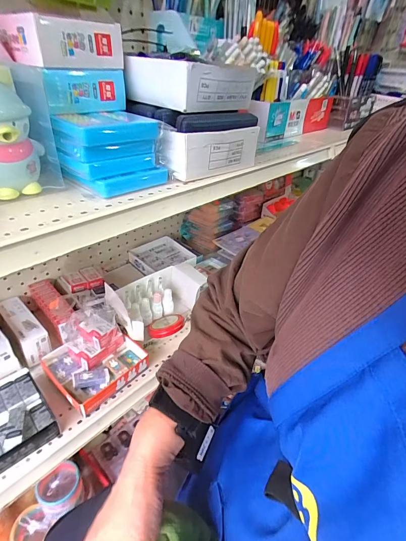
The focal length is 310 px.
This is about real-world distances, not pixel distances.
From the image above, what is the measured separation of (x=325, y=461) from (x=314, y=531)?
4.5cm

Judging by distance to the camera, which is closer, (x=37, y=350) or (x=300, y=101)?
(x=37, y=350)

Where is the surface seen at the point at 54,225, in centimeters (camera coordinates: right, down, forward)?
(-14.5, -4.4, 30.0)

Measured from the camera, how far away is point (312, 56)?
0.754m

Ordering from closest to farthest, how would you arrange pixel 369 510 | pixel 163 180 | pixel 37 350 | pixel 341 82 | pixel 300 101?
pixel 369 510, pixel 163 180, pixel 37 350, pixel 300 101, pixel 341 82

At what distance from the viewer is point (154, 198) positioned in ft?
1.239

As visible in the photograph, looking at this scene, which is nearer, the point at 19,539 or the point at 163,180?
the point at 163,180

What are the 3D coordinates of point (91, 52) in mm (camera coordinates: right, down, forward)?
(-135, -264, 372)

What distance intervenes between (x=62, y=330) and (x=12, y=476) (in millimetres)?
215

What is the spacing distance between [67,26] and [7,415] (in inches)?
19.90

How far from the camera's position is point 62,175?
1.184 ft

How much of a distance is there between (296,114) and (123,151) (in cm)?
50.7

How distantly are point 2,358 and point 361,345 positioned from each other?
53.0 centimetres

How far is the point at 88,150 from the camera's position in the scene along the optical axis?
0.333 m

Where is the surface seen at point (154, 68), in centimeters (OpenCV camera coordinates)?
(-6.2, -25.9, 39.2)

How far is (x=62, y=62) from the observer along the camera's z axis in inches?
14.09

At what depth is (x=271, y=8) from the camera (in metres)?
0.641

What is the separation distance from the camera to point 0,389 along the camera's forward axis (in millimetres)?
463

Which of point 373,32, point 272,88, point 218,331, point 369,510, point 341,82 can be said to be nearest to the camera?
point 369,510

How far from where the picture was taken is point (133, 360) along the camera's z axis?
549mm

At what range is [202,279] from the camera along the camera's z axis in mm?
648

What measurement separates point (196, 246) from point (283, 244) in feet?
2.101

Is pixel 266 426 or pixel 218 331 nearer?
pixel 266 426
